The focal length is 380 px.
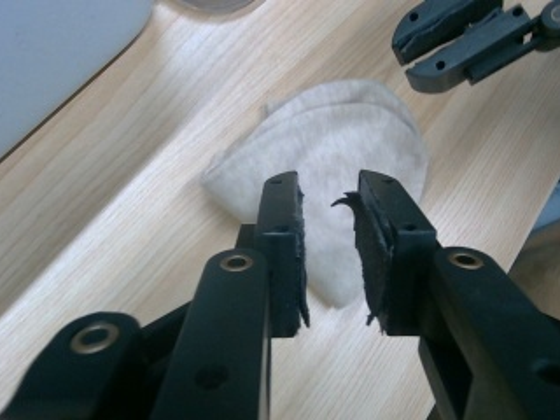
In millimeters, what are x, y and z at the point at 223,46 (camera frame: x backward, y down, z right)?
(-198, -85, -29)

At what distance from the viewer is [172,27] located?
19.5cm

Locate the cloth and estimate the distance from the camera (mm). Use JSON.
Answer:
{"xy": [343, 165], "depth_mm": 172}

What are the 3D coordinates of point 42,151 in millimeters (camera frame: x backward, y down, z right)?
(-173, -26, -104)

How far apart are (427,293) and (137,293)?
0.13m

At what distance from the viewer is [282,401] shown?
16.6cm

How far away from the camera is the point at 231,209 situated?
0.17 metres

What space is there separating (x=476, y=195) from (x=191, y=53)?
16.9 cm

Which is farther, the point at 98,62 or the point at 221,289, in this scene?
the point at 98,62

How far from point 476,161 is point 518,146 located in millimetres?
32

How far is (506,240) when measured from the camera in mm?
201

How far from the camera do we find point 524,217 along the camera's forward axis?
0.20 m

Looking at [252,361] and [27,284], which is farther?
[27,284]

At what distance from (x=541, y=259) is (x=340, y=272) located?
0.17 m

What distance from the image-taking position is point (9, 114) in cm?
16.7

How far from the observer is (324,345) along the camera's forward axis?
0.17 meters

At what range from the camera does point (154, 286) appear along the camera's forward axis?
168 millimetres

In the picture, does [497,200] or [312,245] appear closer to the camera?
[312,245]
